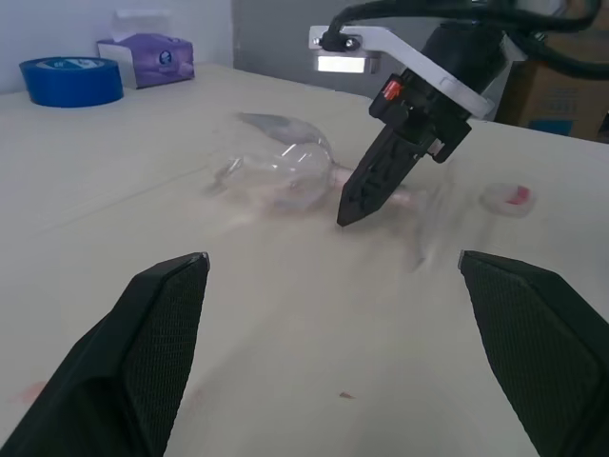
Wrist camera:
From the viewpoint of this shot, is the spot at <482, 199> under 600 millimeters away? Yes
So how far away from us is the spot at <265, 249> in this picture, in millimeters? 244 millimeters
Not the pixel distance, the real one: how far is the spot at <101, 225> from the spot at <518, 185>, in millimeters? 355 millimeters
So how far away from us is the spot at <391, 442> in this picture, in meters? 0.140 meters
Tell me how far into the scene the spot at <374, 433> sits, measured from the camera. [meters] 0.144 meters
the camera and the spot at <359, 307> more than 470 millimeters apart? No
